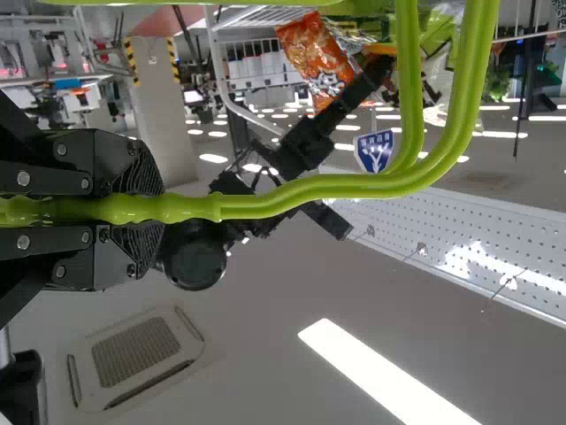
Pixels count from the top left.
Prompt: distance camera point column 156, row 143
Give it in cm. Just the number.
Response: 473

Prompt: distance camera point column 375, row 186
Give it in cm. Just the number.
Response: 15

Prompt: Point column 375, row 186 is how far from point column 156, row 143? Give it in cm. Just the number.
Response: 498

